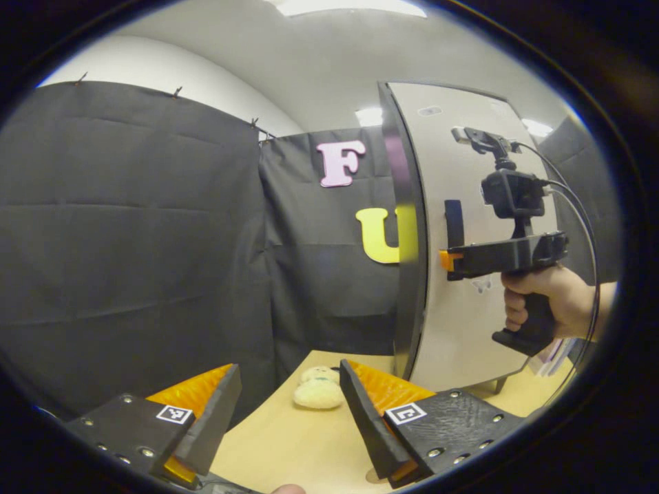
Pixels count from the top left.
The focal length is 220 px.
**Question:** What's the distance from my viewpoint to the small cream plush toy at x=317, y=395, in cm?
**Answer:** 52.3 cm

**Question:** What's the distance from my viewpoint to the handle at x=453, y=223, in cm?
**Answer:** 37.4 cm

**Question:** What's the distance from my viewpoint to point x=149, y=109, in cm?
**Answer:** 52.6 cm

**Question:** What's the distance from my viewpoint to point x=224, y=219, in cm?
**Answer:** 99.4 cm

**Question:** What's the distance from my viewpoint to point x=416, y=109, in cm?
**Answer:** 39.6 cm

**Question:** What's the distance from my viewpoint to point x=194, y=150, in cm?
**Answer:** 81.2 cm

